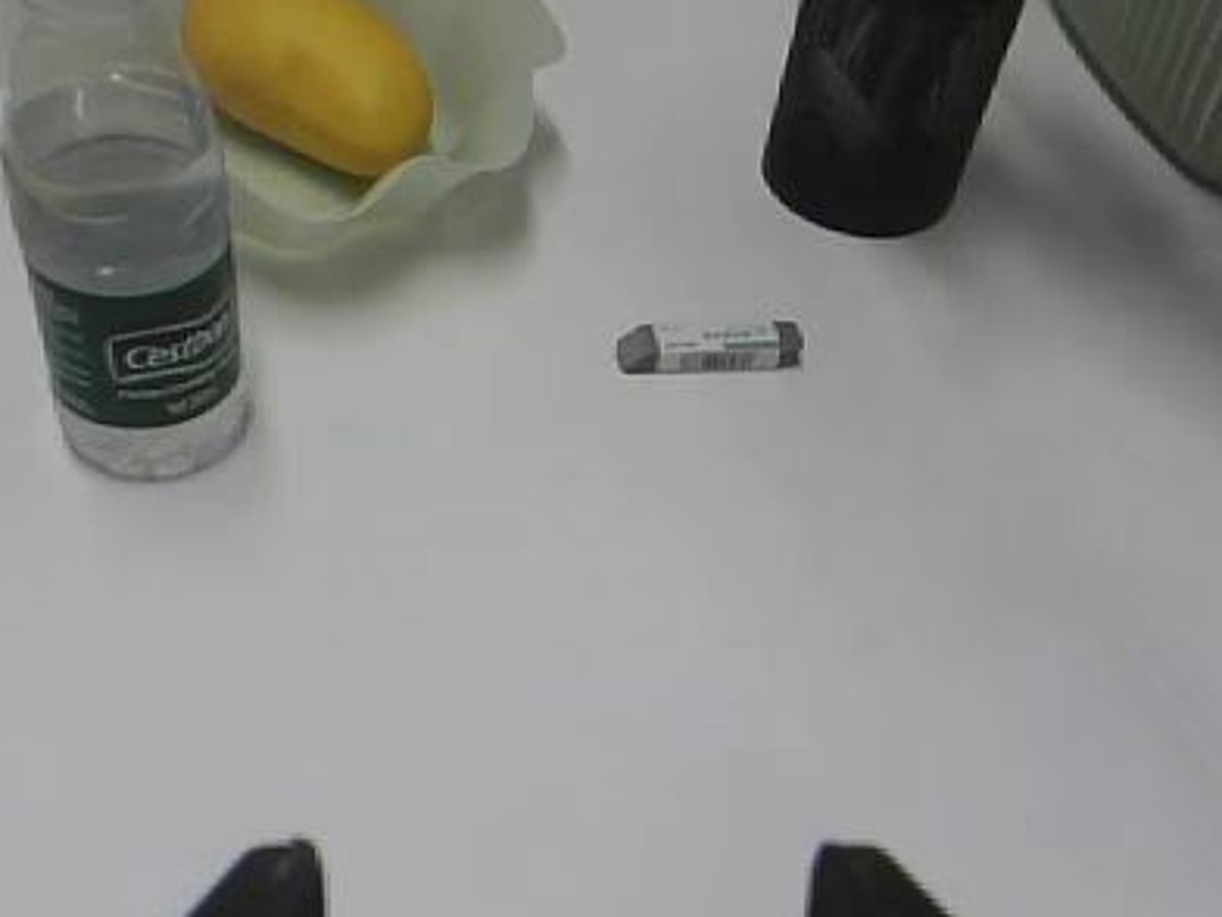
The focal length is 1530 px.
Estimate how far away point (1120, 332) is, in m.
0.577
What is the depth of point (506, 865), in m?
0.407
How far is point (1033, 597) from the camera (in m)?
0.486
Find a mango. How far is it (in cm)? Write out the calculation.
Location: (294, 54)
Opposite edges: (185, 2), (427, 123)
Apparent size = √((427 − 185)² + (123 − 2)²) = 271 px
True size ≈ 10.7 cm
Depth = focal length × true size / apparent size = 1530 × 10.7 / 271 = 60.4 cm
